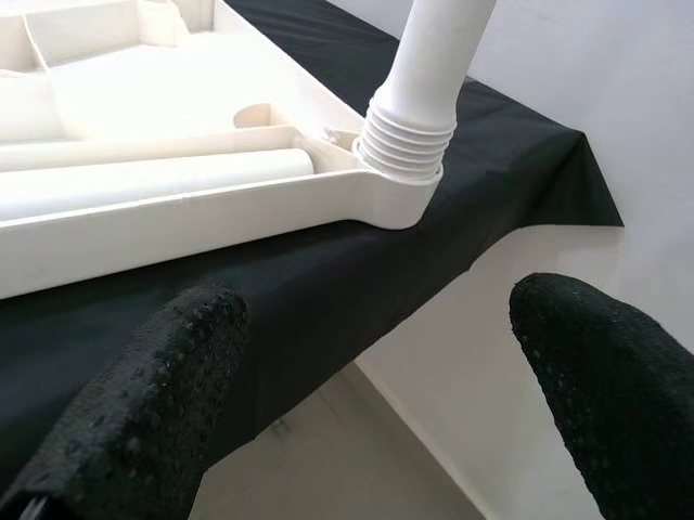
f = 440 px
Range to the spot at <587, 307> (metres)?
0.077
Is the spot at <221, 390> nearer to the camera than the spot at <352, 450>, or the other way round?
spot at <221, 390>
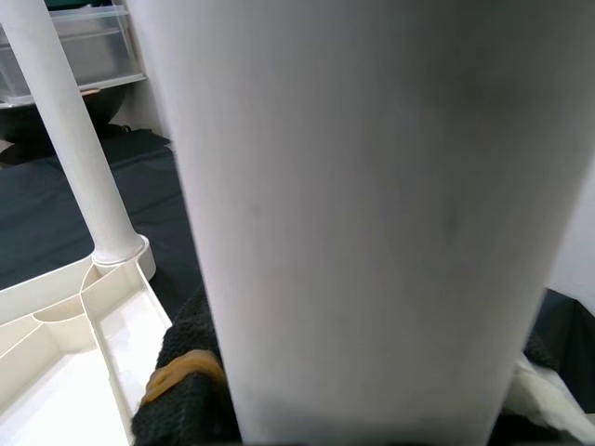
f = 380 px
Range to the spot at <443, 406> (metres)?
0.062
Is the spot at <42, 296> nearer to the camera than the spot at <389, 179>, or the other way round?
spot at <389, 179>
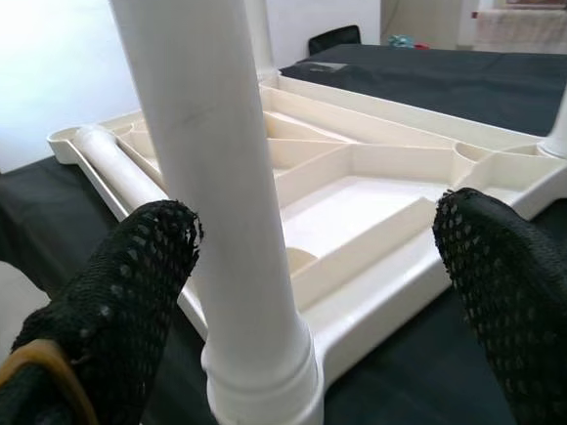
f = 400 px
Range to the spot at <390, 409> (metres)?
0.176
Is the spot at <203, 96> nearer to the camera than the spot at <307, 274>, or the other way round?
spot at <203, 96>
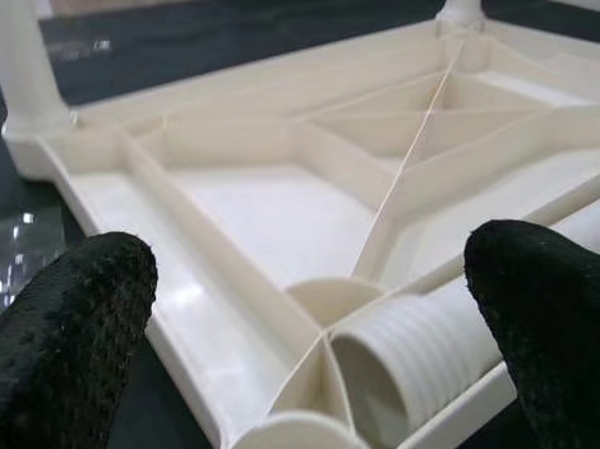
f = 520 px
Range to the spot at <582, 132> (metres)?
0.381
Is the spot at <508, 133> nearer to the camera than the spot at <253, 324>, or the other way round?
spot at <253, 324>
